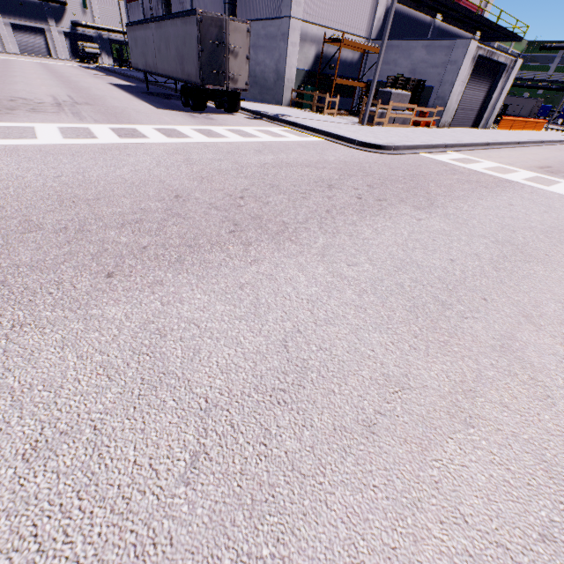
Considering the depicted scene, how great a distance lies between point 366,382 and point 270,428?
2.97ft

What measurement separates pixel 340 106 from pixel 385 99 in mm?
8943

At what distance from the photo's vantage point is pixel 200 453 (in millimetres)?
1807

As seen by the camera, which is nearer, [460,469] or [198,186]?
[460,469]

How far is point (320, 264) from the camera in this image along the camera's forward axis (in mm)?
3836

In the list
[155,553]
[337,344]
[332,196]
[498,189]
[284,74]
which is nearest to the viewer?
[155,553]

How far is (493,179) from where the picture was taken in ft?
31.2

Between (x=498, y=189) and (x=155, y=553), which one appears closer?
(x=155, y=553)

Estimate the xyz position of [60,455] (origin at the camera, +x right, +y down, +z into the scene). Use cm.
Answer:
(-135, 105, 171)

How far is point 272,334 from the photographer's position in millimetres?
2707

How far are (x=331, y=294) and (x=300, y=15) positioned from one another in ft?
75.6

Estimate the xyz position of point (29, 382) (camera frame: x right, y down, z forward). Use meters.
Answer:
(-1.84, 0.74, 2.06)

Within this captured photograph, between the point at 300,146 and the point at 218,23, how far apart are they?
779cm

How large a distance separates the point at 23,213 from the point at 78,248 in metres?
1.46

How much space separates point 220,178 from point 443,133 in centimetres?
1758

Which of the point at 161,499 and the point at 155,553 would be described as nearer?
the point at 155,553

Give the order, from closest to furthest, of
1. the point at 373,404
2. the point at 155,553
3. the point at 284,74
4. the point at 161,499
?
the point at 155,553, the point at 161,499, the point at 373,404, the point at 284,74

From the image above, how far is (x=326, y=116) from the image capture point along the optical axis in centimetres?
1819

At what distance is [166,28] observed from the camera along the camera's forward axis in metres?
15.6

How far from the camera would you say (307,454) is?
1872 millimetres

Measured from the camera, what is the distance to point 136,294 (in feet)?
9.68

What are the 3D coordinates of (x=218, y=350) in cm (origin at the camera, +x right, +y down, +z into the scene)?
(-56, 60, 248)

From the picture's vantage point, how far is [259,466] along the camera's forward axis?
1782 mm
